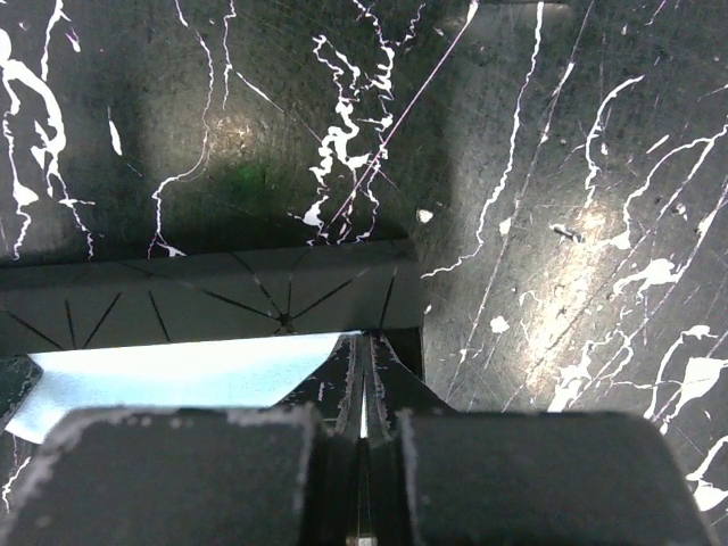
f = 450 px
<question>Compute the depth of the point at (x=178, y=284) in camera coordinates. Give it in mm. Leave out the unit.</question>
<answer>129</answer>
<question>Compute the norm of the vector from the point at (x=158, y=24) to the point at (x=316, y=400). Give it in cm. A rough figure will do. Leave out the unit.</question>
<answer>12</answer>
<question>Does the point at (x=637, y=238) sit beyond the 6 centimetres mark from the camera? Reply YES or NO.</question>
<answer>YES.</answer>
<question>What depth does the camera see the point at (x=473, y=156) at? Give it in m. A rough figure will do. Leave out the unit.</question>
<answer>0.14</answer>
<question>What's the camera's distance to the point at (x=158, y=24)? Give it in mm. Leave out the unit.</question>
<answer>129</answer>
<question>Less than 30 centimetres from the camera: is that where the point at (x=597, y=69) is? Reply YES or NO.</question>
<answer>YES.</answer>
